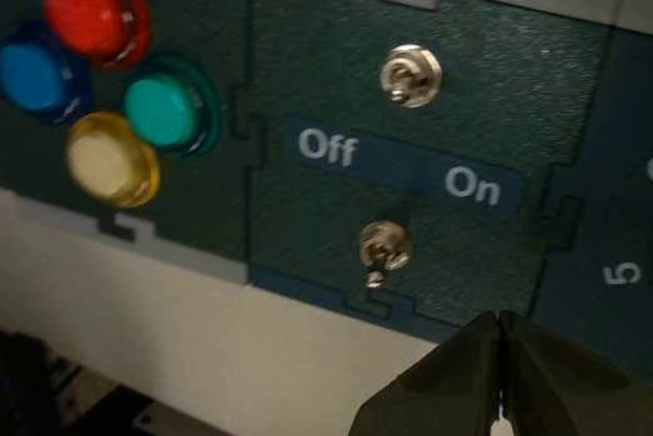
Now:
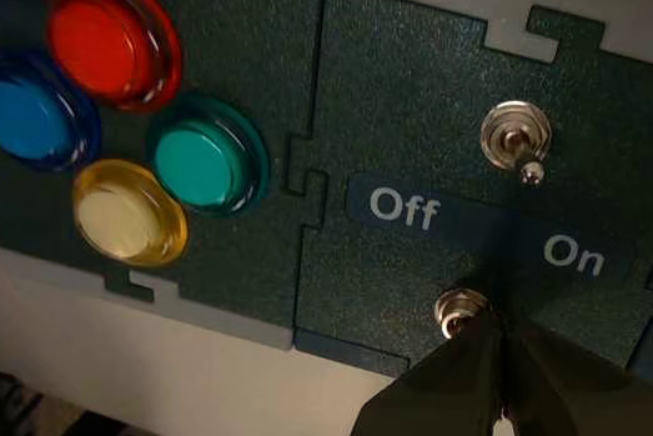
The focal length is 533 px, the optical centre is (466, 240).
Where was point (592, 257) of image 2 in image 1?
[489, 187]
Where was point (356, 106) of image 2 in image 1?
[283, 57]
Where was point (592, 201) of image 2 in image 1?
[482, 134]
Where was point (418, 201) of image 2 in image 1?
[339, 140]
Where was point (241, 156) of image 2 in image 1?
[195, 104]
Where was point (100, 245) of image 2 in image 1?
[90, 187]
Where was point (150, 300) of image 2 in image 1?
[132, 240]
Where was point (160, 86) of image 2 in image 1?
[132, 46]
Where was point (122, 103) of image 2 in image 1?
[104, 62]
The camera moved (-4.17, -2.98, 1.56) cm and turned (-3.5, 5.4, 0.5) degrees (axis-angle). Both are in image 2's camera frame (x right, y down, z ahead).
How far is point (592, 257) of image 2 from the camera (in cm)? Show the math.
Match in image 1: (489, 187)
Lens distortion: small
Without the rotation = (489, 187) rotated by (3.5, -5.4, -0.5) degrees = (438, 154)
Disparity in x = 438 - 592 = -154 px
Pixels from centre = 438 - 466 = -28 px
Depth = (focal length * move right - pixels from centre * move ahead) / disparity = (533 * (-4.17) - (-28) * 1.56) / (-154) = (-2222.61 - (-43.68)) / (-154) = -2178.93 / (-154) = 14.1 cm
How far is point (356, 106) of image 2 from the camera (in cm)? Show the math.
Match in image 1: (283, 57)
Lens distortion: small
Without the rotation = (283, 57) rotated by (3.5, -5.4, -0.5) degrees = (218, 14)
Disparity in x = 218 - 356 = -138 px
Pixels from centre = 218 - 466 = -248 px
Depth = (focal length * move right - pixels from centre * move ahead) / disparity = (533 * (-4.17) - (-248) * 1.56) / (-138) = (-2222.61 - (-386.88)) / (-138) = -1835.73 / (-138) = 13.3 cm
